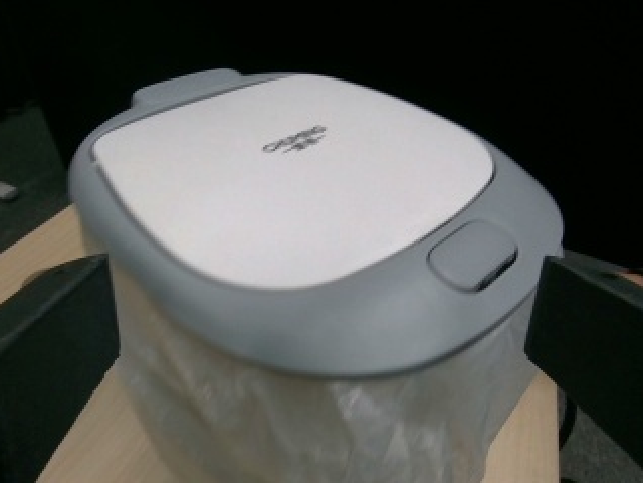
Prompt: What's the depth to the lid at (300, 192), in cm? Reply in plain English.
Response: Looks like 18.4 cm.

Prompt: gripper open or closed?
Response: Open, jaws wide apart

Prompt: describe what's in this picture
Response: A small bin with a grey rim, a white lid and a plastic bag liner sits on a light wood surface between two dark gripper jaws.

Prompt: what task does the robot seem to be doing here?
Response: It looks like the gripper is lined up with a small bin, maybe to open it or pick it up.

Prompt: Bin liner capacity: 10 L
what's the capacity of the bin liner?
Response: The bin liner's capacity is 10 L.

